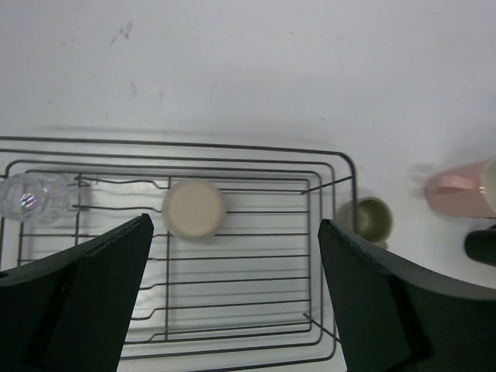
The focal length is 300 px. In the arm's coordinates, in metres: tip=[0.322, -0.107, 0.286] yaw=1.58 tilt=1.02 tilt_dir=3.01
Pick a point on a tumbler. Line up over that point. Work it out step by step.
Tumbler: pixel (194, 209)
Where the gripper would land: (209, 225)
Error right in the picture ≈ -0.015 m
Error up in the picture ≈ 0.014 m
Picture right, in the arm's axes = (cos(yaw), sin(yaw)) = (cos(1.58), sin(1.58)) = (-0.009, 1.000)
Picture up, in the arm's axes = (-sin(yaw), cos(yaw)) = (-1.000, -0.009)
Move = error right × picture right + error up × picture up = -0.015 × (-0.009, 1.000) + 0.014 × (-1.000, -0.009) = (-0.014, -0.015) m
New position = tip + move = (0.322, -0.107) + (-0.014, -0.015) = (0.308, -0.122) m
Distance to move = √((-0.014)² + (-0.015)²) = 0.021 m
Already lined up (within 0.02 m)? 0.021 ≥ 0.02, so no
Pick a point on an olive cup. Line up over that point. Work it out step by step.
Olive cup: pixel (370, 218)
Where the gripper would land: (209, 225)
Error right in the picture ≈ 0.247 m
Error up in the picture ≈ 0.012 m
Picture right, in the arm's axes = (cos(yaw), sin(yaw)) = (cos(1.58), sin(1.58)) = (-0.009, 1.000)
Picture up, in the arm's axes = (-sin(yaw), cos(yaw)) = (-1.000, -0.009)
Move = error right × picture right + error up × picture up = 0.247 × (-0.009, 1.000) + 0.012 × (-1.000, -0.009) = (-0.014, 0.247) m
New position = tip + move = (0.322, -0.107) + (-0.014, 0.247) = (0.308, 0.140) m
Distance to move = √((-0.014)² + 0.247²) = 0.247 m
Already lined up (within 0.02 m)? 0.247 ≥ 0.02, so no
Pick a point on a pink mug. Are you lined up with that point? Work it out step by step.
Pink mug: pixel (461, 188)
Where the gripper would land: (209, 225)
Error right in the picture ≈ 0.335 m
Error up in the picture ≈ 0.051 m
Picture right, in the arm's axes = (cos(yaw), sin(yaw)) = (cos(1.58), sin(1.58)) = (-0.009, 1.000)
Picture up, in the arm's axes = (-sin(yaw), cos(yaw)) = (-1.000, -0.009)
Move = error right × picture right + error up × picture up = 0.335 × (-0.009, 1.000) + 0.051 × (-1.000, -0.009) = (-0.054, 0.335) m
New position = tip + move = (0.322, -0.107) + (-0.054, 0.335) = (0.268, 0.228) m
Distance to move = √((-0.054)² + 0.335²) = 0.339 m
Lined up (within 0.02 m)? 0.339 ≥ 0.02, so no
